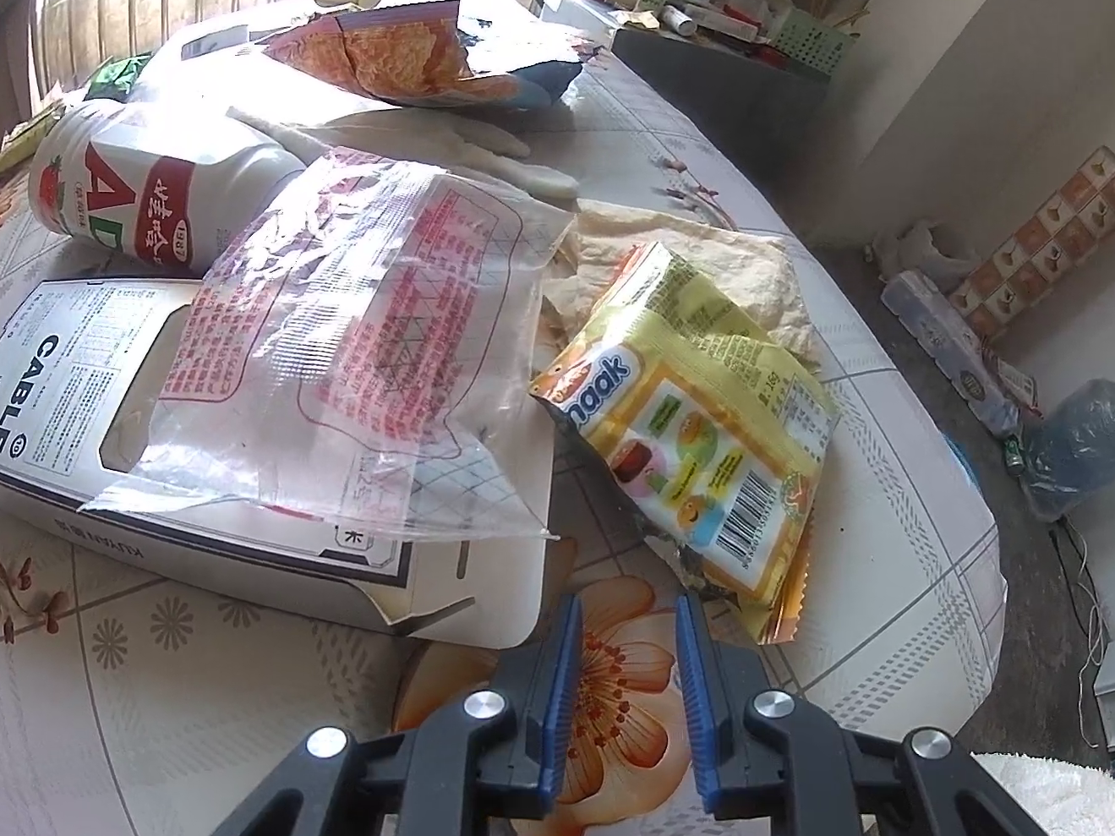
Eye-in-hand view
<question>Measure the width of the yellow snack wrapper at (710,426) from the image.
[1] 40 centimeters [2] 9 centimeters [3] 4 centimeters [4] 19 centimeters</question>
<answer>[2]</answer>
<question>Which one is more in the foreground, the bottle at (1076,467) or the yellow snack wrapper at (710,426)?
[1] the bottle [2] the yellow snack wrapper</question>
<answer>[2]</answer>
